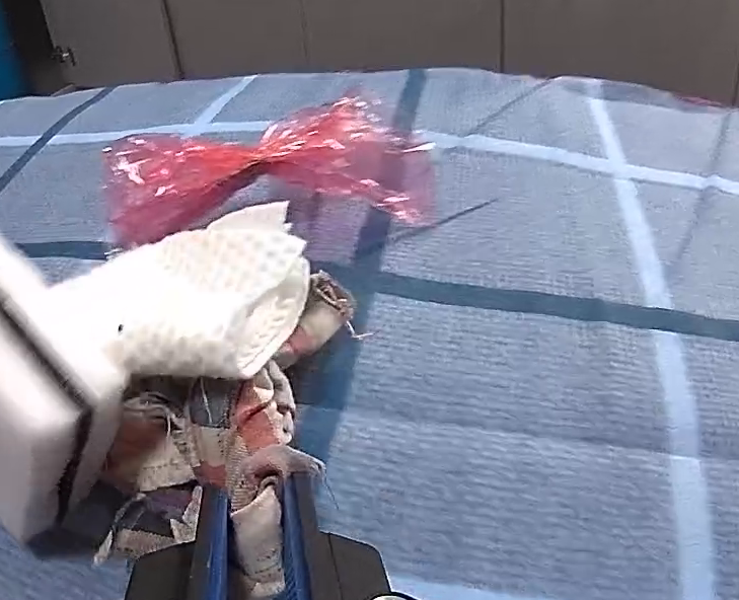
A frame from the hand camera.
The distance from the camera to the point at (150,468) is 131 mm.
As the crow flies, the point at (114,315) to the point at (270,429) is 42 mm.
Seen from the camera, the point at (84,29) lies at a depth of 1498 mm.
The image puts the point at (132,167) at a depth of 204 mm.
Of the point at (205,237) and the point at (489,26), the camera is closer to the point at (205,237).
